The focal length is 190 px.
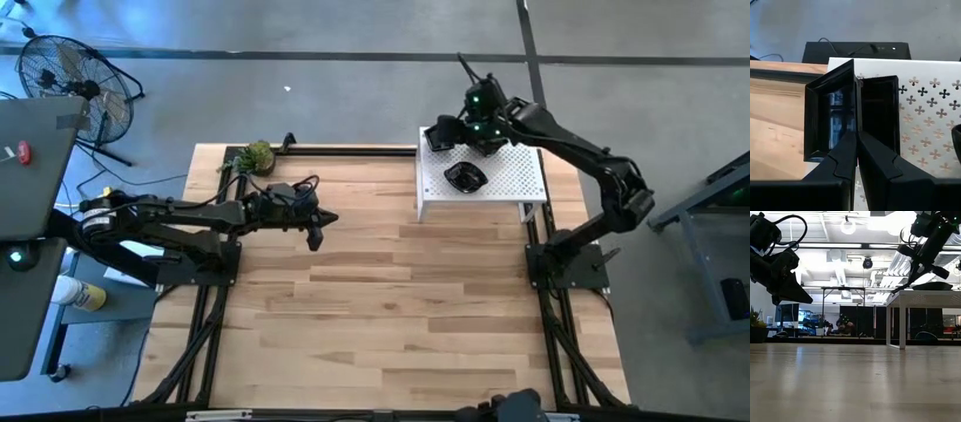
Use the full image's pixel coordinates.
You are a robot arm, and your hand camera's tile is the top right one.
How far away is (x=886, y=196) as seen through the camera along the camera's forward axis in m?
0.06

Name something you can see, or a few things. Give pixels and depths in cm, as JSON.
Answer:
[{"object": "square plate", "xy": [824, 114], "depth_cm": 14.5}]

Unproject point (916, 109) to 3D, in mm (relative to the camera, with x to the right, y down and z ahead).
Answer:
(49, 3, 159)

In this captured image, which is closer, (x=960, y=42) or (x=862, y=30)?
(x=960, y=42)

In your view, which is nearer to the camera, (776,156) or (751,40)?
(776,156)

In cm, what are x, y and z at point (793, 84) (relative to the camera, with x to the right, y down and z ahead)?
(-13.4, -4.5, 40.3)

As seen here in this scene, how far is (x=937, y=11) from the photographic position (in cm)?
117.2

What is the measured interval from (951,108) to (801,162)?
29.8 cm

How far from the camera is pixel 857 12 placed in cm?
138.7

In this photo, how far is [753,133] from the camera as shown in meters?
0.42

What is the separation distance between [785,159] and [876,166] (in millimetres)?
354

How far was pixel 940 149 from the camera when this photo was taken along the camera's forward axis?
148 mm

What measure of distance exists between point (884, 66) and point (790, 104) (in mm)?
279

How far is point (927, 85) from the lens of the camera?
15.9cm

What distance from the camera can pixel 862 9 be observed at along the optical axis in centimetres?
137.6

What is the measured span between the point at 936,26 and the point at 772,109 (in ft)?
3.63

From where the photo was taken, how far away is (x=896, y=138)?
0.14 m

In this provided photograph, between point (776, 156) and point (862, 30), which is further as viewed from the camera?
point (862, 30)
